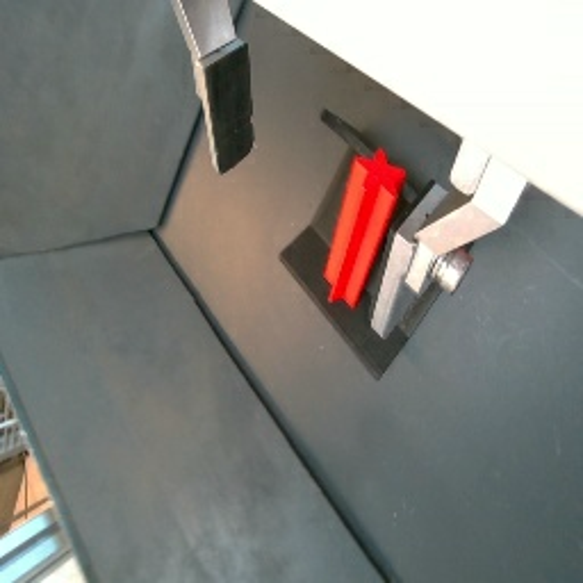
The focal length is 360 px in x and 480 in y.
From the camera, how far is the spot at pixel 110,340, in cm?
Roughly 41.2 cm.
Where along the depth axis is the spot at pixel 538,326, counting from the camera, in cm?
Roughly 25.8 cm.
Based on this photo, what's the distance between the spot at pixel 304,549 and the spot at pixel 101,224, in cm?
Roughly 37.0 cm.
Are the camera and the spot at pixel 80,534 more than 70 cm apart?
No.
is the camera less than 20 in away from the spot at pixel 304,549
Yes.
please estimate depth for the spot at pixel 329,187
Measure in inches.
Roughly 12.8 in.
